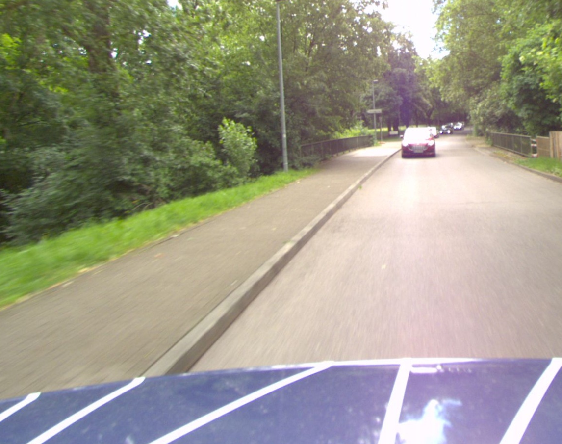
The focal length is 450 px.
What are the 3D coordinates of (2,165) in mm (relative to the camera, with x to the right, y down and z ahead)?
(-11706, -2785, 23725)

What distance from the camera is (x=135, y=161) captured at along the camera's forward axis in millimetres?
13099

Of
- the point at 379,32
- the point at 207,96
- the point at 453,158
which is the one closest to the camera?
the point at 207,96

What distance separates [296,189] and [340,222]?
167 inches

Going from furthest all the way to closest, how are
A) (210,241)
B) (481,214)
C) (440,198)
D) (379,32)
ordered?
1. (379,32)
2. (440,198)
3. (481,214)
4. (210,241)

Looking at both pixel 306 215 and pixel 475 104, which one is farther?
pixel 475 104

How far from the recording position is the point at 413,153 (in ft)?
76.8

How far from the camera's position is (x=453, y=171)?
52.3 ft

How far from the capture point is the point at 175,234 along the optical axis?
792cm

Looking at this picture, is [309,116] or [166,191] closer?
[166,191]

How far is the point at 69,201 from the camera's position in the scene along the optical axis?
13.7 m

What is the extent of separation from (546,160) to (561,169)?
1.12m

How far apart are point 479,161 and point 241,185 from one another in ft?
39.1

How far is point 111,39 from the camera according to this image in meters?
13.6

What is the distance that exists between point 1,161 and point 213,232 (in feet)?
47.1

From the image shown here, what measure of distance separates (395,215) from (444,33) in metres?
29.0

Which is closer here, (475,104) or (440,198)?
(440,198)

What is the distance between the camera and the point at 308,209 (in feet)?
30.8

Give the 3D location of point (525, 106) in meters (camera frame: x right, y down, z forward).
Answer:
(9.70, -4.42, 15.75)

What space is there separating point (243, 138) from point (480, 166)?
9.55 metres

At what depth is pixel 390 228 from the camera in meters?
7.68

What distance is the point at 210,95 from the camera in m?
18.8

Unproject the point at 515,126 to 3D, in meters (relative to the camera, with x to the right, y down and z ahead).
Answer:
(14.52, -5.64, 25.02)
